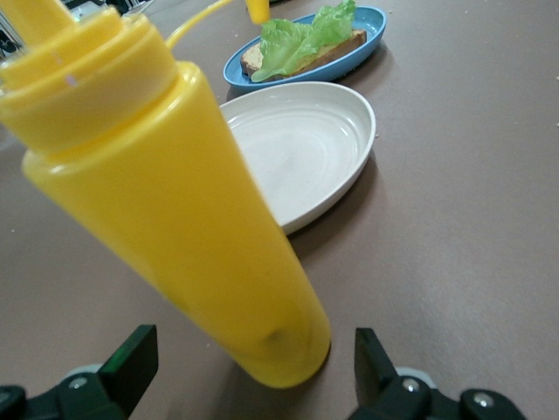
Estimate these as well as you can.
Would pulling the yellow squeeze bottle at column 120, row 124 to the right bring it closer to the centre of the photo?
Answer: yes
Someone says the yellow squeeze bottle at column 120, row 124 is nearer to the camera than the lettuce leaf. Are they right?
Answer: yes
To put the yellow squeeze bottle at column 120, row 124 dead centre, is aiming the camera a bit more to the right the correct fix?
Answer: no
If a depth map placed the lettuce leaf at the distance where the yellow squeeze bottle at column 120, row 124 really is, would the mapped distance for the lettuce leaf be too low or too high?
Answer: too low
